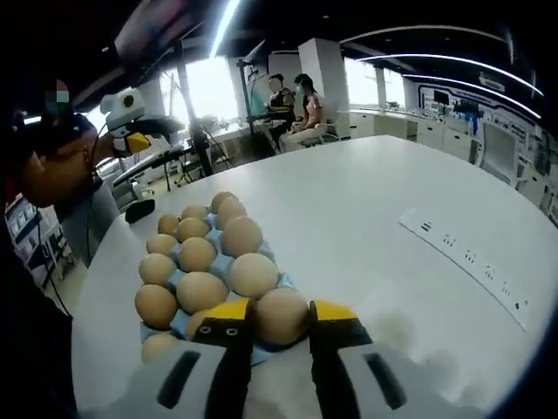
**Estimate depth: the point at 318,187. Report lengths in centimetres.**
33.9

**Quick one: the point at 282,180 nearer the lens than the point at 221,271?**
no

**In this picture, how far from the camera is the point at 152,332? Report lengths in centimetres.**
9.8

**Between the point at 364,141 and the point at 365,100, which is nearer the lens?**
point at 364,141

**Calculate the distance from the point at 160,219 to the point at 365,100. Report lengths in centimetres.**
601.2

